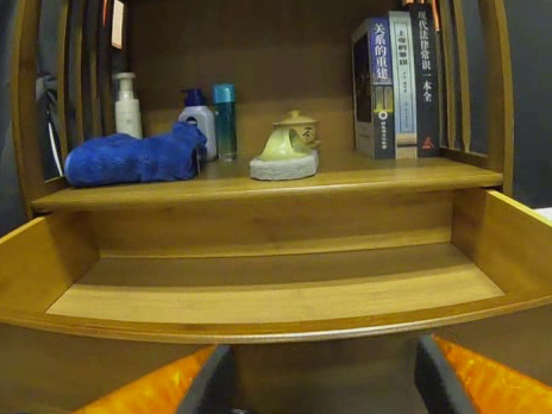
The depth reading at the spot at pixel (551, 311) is 5.4 inches.
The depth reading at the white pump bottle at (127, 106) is 24.6 inches.
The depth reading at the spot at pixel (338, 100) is 27.2 inches.
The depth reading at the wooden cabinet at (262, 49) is 26.3 inches.
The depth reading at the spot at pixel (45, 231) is 15.4 inches.
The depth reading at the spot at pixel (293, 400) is 6.0 inches.
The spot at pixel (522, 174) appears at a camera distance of 39.3 inches.
